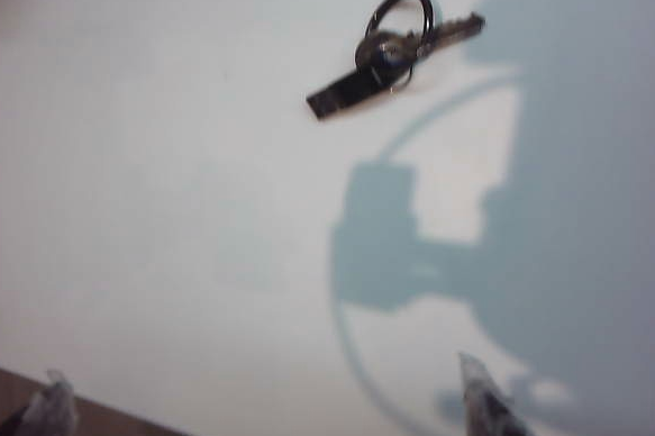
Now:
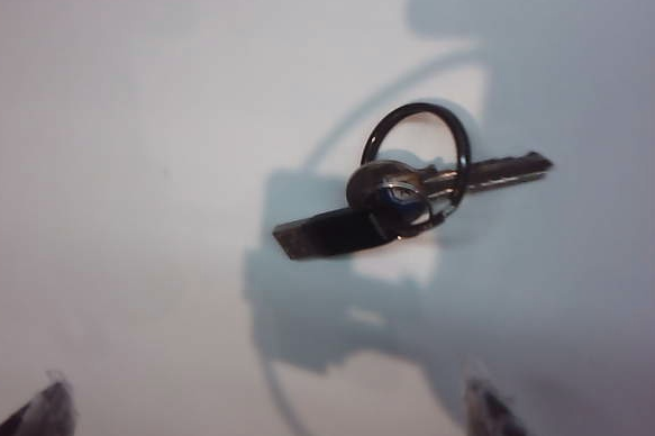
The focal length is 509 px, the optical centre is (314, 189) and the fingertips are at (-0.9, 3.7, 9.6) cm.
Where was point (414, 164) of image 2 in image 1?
[398, 33]
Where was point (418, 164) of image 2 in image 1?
[401, 33]
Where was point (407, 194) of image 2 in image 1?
[395, 53]
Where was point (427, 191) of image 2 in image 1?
[408, 50]
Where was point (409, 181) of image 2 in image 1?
[396, 43]
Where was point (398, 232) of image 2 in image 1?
[389, 76]
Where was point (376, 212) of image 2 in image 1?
[376, 66]
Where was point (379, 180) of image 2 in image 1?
[377, 44]
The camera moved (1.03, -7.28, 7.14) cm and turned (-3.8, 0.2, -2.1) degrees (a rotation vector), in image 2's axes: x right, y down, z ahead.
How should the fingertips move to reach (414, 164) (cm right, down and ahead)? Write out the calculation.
In image 1: (398, 33)
Lens distortion: small
Corrected for the turn = (398, 33) rotated by (3.8, -0.2, 2.1) degrees = (404, -1)
Disparity in y = -1 - 164 = -165 px
Pixels from centre = -1 - 189 = -190 px
Depth = (focal length * move down - pixels from centre * move ahead) / disparity = (509 * (-7.28) - (-190) * 7.14) / (-165) = (-3705.52 - (-1356.6)) / (-165) = -2348.92 / (-165) = 14.2 cm
Right of the camera = (x - centre x) * depth / focal length = (414 - 314) * 14.2 / 509 = 2.8 cm
Down from the camera = (y - centre y) * depth / focal length = (164 - 189) * 14.2 / 509 = -0.7 cm
From the fingertips = (right, down, depth) - fingertips = (2.8, -0.7, 14.2) - (-0.9, 3.7, 9.6) = (3.7, -4.4, 4.6) cm
If I closed now, would that point be between the fingertips? no
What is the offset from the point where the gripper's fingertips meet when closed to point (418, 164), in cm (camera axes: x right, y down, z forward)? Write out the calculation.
In image 1: (401, 33)
Lens distortion: small
Corrected for the turn = (401, 33) rotated by (3.8, -0.2, 2.1) degrees = (408, -1)
Disparity in y = -1 - 164 = -165 px
Pixels from centre = -1 - 189 = -190 px
Depth = (focal length * move down - pixels from centre * move ahead) / disparity = (509 * (-7.28) - (-190) * 7.14) / (-165) = (-3705.52 - (-1356.6)) / (-165) = -2348.92 / (-165) = 14.2 cm
Right of the camera = (x - centre x) * depth / focal length = (418 - 314) * 14.2 / 509 = 2.9 cm
Down from the camera = (y - centre y) * depth / focal length = (164 - 189) * 14.2 / 509 = -0.7 cm
From the fingertips = (right, down, depth) - fingertips = (2.9, -0.7, 14.2) - (-0.9, 3.7, 9.6) = (3.8, -4.4, 4.6) cm
If I closed now, would that point be between the fingertips? no
